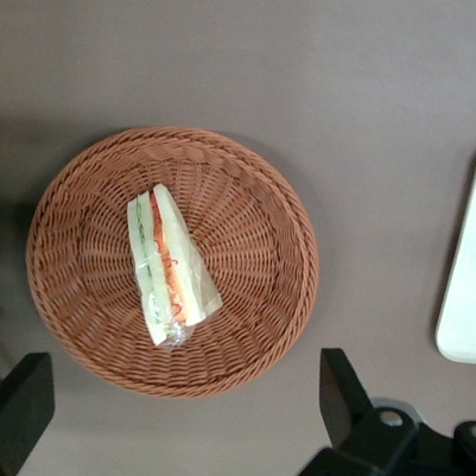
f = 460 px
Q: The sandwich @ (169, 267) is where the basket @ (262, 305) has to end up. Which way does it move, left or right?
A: Left
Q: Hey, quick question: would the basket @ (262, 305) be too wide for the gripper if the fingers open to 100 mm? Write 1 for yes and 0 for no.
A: 1
